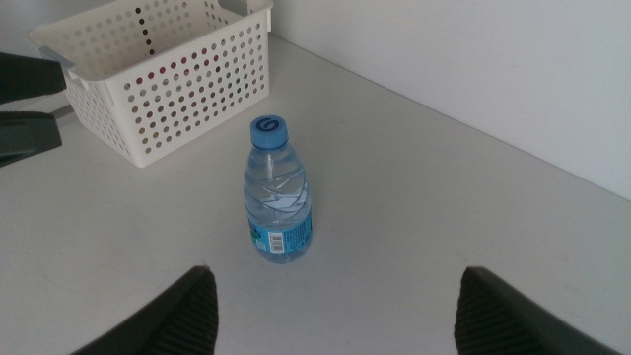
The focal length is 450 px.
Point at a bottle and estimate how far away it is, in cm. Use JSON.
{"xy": [277, 185], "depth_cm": 40.3}
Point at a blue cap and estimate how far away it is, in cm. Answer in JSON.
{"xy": [268, 127], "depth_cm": 38.5}
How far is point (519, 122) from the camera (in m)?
0.580
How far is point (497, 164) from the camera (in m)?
0.575
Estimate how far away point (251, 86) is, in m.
0.658
